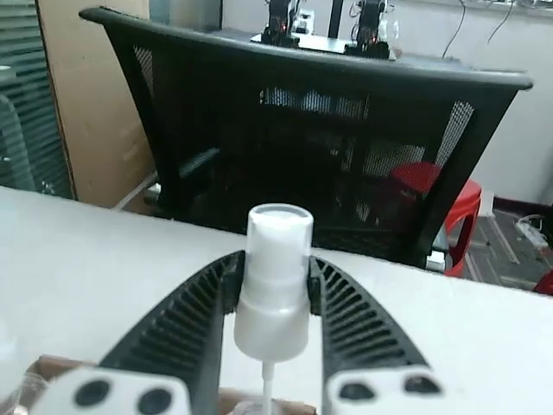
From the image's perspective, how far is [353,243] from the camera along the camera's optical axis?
585mm

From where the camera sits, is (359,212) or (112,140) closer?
(359,212)

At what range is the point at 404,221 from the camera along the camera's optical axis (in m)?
0.55

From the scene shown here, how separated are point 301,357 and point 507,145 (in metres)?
2.05

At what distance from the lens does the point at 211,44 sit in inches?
14.52

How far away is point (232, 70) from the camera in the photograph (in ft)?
1.28

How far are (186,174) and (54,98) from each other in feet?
2.11

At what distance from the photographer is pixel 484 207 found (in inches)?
82.70

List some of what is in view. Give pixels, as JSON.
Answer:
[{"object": "black mesh chair", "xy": [346, 130]}]

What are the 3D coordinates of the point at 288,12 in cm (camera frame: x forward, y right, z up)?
(99.3, 1.1, 49.6)

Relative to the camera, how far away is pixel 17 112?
952 mm

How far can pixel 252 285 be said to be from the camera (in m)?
0.13

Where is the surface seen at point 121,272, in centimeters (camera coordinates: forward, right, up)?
(37.3, -15.5, -6.2)

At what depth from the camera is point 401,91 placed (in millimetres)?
358

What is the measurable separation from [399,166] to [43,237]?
407 mm

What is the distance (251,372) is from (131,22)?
1.141 ft

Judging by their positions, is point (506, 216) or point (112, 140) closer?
point (112, 140)

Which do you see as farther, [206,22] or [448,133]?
[206,22]
